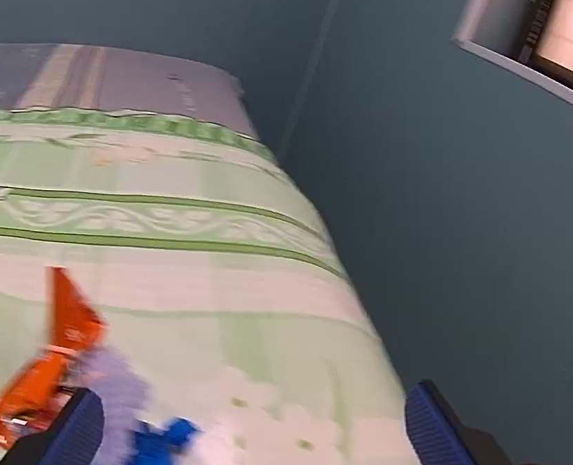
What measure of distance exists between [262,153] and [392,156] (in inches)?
16.04

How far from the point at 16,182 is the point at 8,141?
4.96 inches

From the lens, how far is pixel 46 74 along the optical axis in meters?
0.983

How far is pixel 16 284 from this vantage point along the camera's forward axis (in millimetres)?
353

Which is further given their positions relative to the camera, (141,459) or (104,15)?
(104,15)

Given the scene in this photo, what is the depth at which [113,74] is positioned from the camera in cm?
108.0

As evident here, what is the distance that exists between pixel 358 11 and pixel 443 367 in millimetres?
1149

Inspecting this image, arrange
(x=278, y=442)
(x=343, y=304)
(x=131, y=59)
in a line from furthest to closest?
(x=131, y=59), (x=343, y=304), (x=278, y=442)

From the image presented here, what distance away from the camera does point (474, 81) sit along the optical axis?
82.5cm

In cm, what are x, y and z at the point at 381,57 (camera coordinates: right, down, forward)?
(28.5, -52.0, 117.1)

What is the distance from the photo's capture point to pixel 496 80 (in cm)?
76.4

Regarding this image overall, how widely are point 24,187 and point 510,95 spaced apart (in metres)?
0.838

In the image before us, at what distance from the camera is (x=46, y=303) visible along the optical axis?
0.350 metres

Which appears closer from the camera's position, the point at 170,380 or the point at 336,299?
the point at 170,380

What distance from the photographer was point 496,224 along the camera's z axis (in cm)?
74.6

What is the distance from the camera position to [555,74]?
2.559ft

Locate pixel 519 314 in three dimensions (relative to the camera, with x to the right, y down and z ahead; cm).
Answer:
(41.3, 13.3, 66.5)

